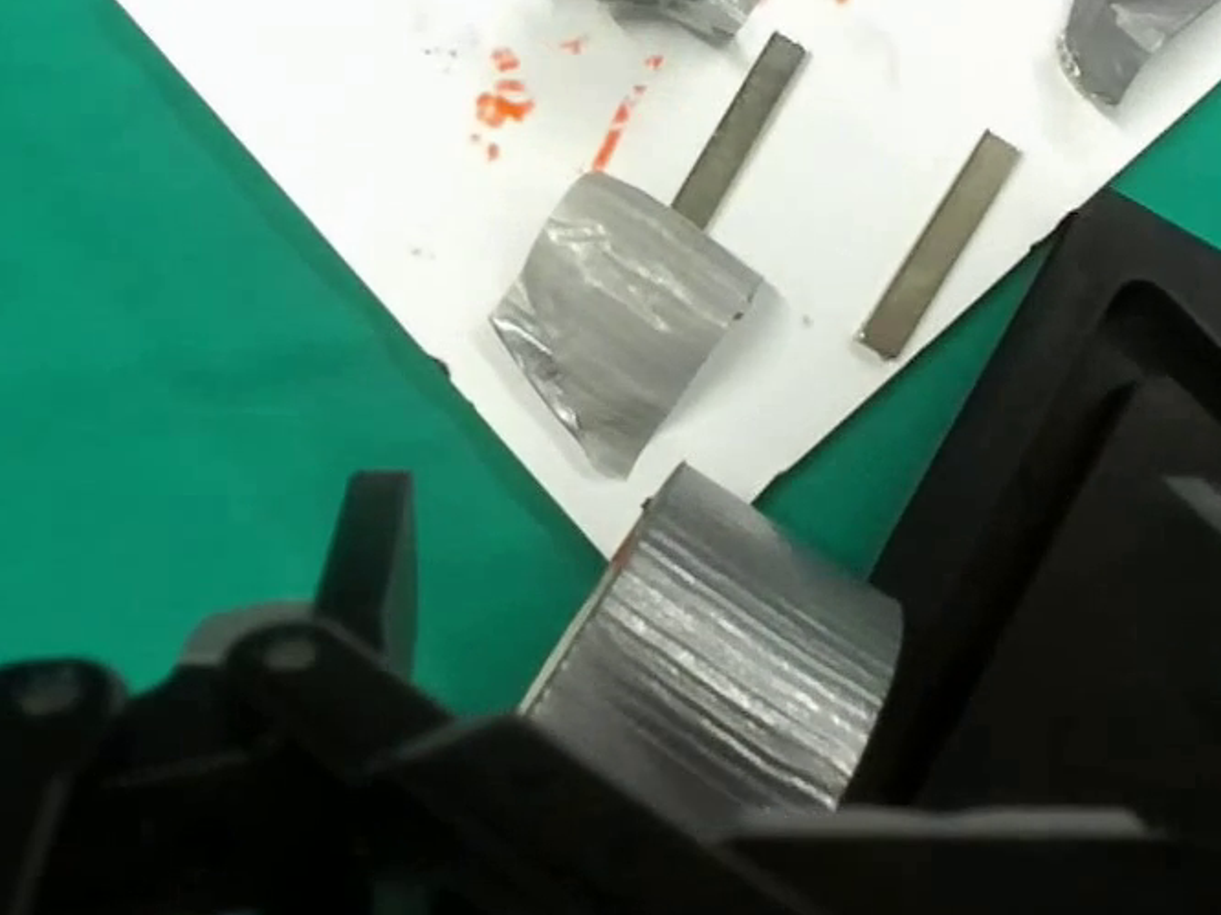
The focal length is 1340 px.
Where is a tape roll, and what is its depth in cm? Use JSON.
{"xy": [712, 684], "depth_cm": 22.2}
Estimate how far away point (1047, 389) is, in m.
0.298
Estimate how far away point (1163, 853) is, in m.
0.095
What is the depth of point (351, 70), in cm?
33.0
